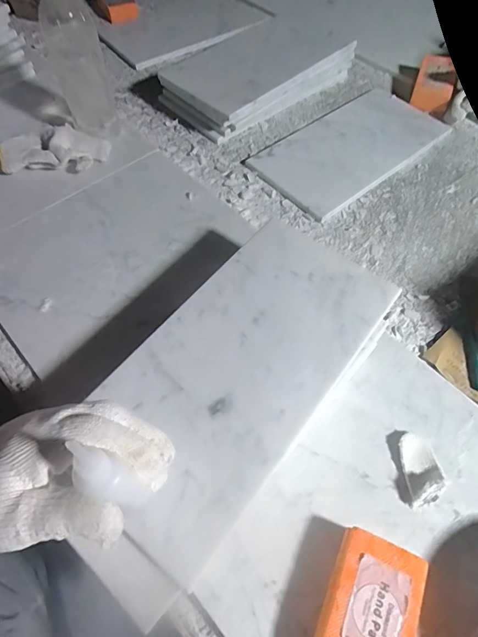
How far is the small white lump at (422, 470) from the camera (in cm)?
34.7
